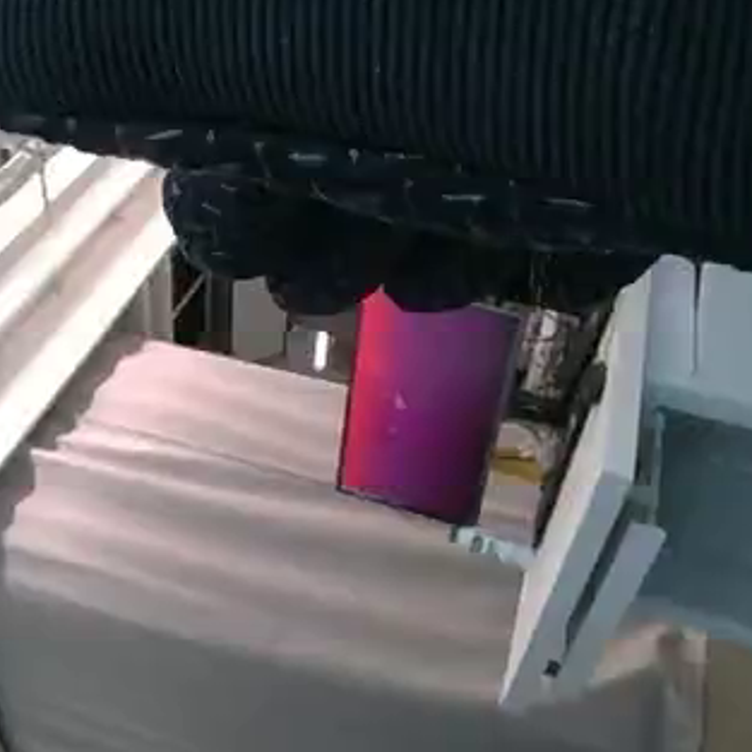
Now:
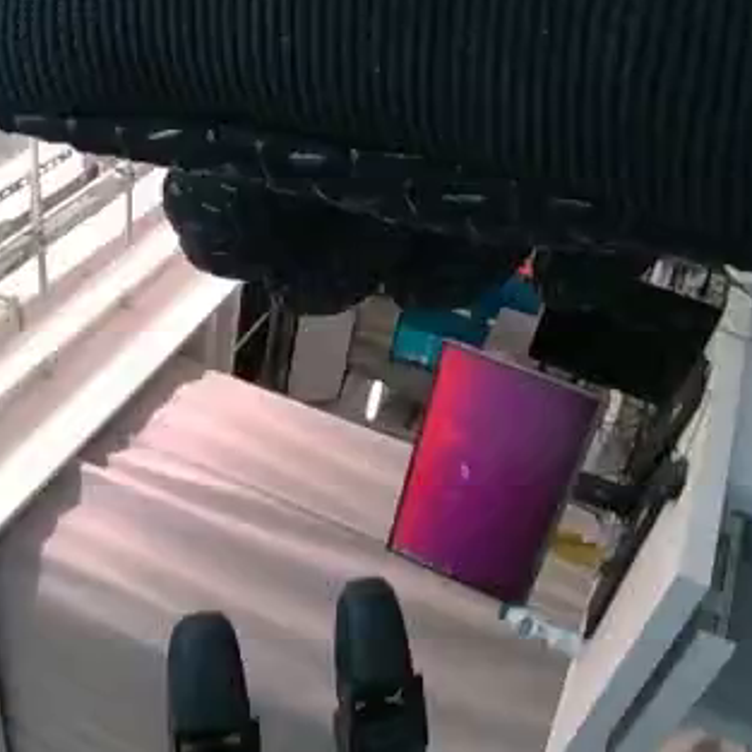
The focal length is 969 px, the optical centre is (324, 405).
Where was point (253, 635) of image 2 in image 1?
[226, 593]
